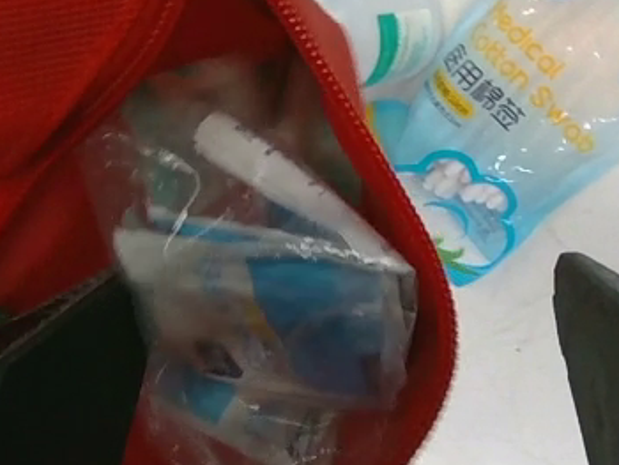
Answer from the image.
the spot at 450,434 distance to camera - 13.6 in
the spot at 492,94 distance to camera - 10.0 in
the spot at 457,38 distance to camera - 10.4 in
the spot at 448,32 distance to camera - 10.7 in
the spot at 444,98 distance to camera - 10.3 in
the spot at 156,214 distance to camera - 4.5 in
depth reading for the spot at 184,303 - 4.8 in
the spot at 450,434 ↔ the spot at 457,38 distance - 7.7 in
